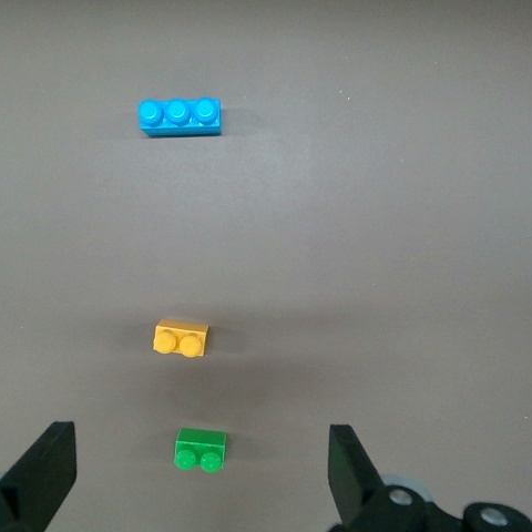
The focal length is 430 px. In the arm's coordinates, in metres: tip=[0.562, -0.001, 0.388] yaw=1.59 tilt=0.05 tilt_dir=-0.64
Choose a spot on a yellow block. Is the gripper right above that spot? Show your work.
Yellow block: at (175, 337)
Spot straight below the gripper: (233, 279)
Gap right in the image ≈ -0.071 m
Gap up in the image ≈ -0.064 m
Image right, in the arm's axes = (cos(yaw), sin(yaw)) = (cos(1.59), sin(1.59)) = (-0.019, 1.000)
Image up, in the arm's axes = (-sin(yaw), cos(yaw)) = (-1.000, -0.019)
Move = gap right * image right + gap up * image up = -0.071 * (-0.019, 1.000) + (-0.064) * (-1.000, -0.019) = (0.065, -0.070) m
Goal = tip + move = (0.562, -0.001) + (0.065, -0.070) = (0.627, -0.071) m
Length of the move = sqrt(0.065^2 + (-0.070)^2) = 0.096 m
Lined up (within 0.02 m)? 0.096 >= 0.02, so no
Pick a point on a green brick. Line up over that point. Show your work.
Green brick: at (200, 448)
Spot straight below the gripper: (233, 279)
Gap right in the image ≈ -0.046 m
Gap up in the image ≈ -0.209 m
Image right, in the arm's axes = (cos(yaw), sin(yaw)) = (cos(1.59), sin(1.59)) = (-0.019, 1.000)
Image up, in the arm's axes = (-sin(yaw), cos(yaw)) = (-1.000, -0.019)
Move = gap right * image right + gap up * image up = -0.046 * (-0.019, 1.000) + (-0.209) * (-1.000, -0.019) = (0.210, -0.042) m
Goal = tip + move = (0.562, -0.001) + (0.210, -0.042) = (0.772, -0.043) m
Length of the move = sqrt(0.210^2 + (-0.042)^2) = 0.214 m
Lined up to begin with (within 0.02 m)? 0.214 >= 0.02, so no
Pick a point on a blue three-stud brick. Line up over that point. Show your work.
Blue three-stud brick: at (177, 116)
Spot straight below the gripper: (233, 279)
Gap right in the image ≈ -0.058 m
Gap up in the image ≈ 0.196 m
Image right, in the arm's axes = (cos(yaw), sin(yaw)) = (cos(1.59), sin(1.59)) = (-0.019, 1.000)
Image up, in the arm's axes = (-sin(yaw), cos(yaw)) = (-1.000, -0.019)
Move = gap right * image right + gap up * image up = -0.058 * (-0.019, 1.000) + 0.196 * (-1.000, -0.019) = (-0.195, -0.062) m
Goal = tip + move = (0.562, -0.001) + (-0.195, -0.062) = (0.367, -0.063) m
Length of the move = sqrt((-0.195)^2 + (-0.062)^2) = 0.205 m
Lined up to begin with (within 0.02 m)? 0.205 >= 0.02, so no
